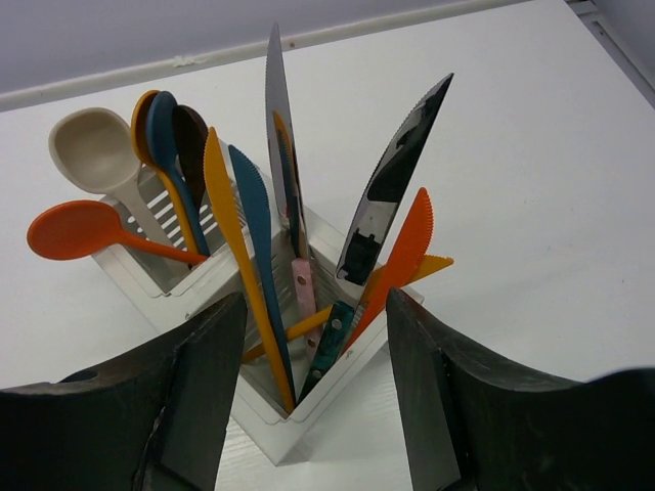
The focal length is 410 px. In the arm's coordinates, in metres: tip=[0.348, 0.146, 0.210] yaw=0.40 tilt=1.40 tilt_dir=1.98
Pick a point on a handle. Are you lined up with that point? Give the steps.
Handle: at (338, 326)
Going straight down, the gripper lands at: (336, 361)
Gap right in the picture ≈ 0.002 m
Gap up in the picture ≈ 0.013 m
Picture right, in the arm's axes = (cos(yaw), sin(yaw)) = (cos(0.40), sin(0.40)) = (0.921, 0.389)
Picture up, in the arm's axes = (-sin(yaw), cos(yaw)) = (-0.389, 0.921)
Move = gap right × picture right + gap up × picture up = 0.002 × (0.921, 0.389) + 0.013 × (-0.389, 0.921) = (-0.003, 0.013) m
Goal = tip + move = (0.348, 0.146) + (-0.003, 0.013) = (0.345, 0.159) m
Length of the move = √((-0.003)² + 0.013²) = 0.013 m
Lined up (within 0.02 m)? 0.013 < 0.02, so yes
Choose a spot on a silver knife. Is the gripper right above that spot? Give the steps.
Silver knife: at (385, 189)
Going straight down, the gripper lands at: (336, 361)
Gap right in the picture ≈ 0.028 m
Gap up in the picture ≈ 0.047 m
Picture right, in the arm's axes = (cos(yaw), sin(yaw)) = (cos(0.40), sin(0.40)) = (0.921, 0.389)
Picture up, in the arm's axes = (-sin(yaw), cos(yaw)) = (-0.389, 0.921)
Move = gap right × picture right + gap up × picture up = 0.028 × (0.921, 0.389) + 0.047 × (-0.389, 0.921) = (0.008, 0.054) m
Goal = tip + move = (0.348, 0.146) + (0.008, 0.054) = (0.356, 0.200) m
Length of the move = √(0.008² + 0.054²) = 0.055 m
Lined up (within 0.02 m)? 0.055 ≥ 0.02, so no
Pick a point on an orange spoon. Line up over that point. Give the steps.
Orange spoon: at (76, 229)
Going straight down, the gripper lands at: (336, 361)
Gap right in the picture ≈ -0.129 m
Gap up in the picture ≈ 0.055 m
Picture right, in the arm's axes = (cos(yaw), sin(yaw)) = (cos(0.40), sin(0.40)) = (0.921, 0.389)
Picture up, in the arm's axes = (-sin(yaw), cos(yaw)) = (-0.389, 0.921)
Move = gap right × picture right + gap up × picture up = -0.129 × (0.921, 0.389) + 0.055 × (-0.389, 0.921) = (-0.140, 0.000) m
Goal = tip + move = (0.348, 0.146) + (-0.140, 0.000) = (0.208, 0.146) m
Length of the move = √((-0.140)² + 0.000²) = 0.140 m
Lined up to begin with (within 0.02 m)? 0.140 ≥ 0.02, so no
